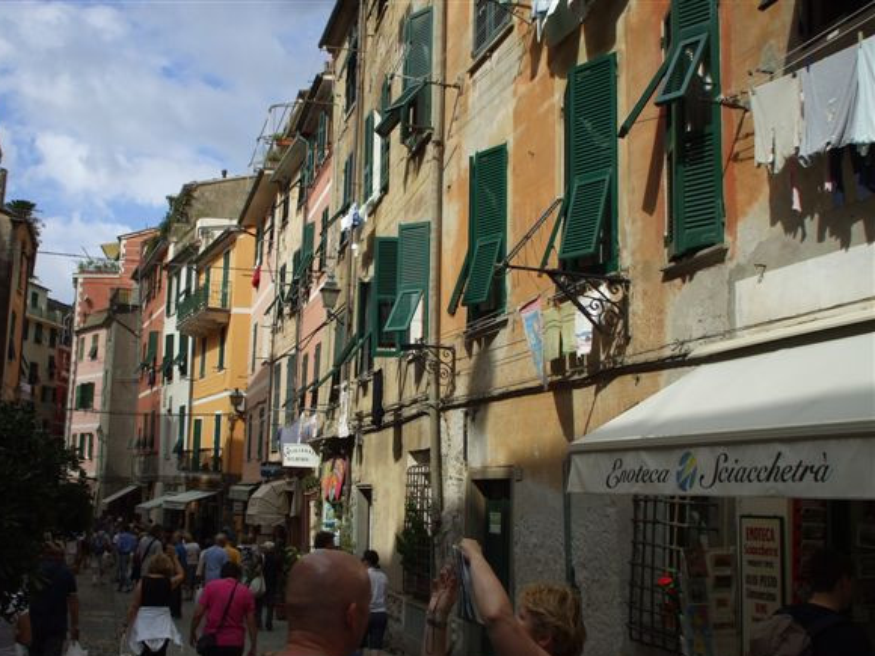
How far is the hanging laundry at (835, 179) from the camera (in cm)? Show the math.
Opposite edges: (834, 148), (835, 204)
Physical size ≈ 35.5 cm
Size in pixels = sqrt((835 - 834)^2 + (204 - 148)^2) = 56 px
Focal length ≈ 1080 px
Distance from the camera = focal length * physical size / size in pixels = 1080 * 35.5 / 56 = 684.6 cm
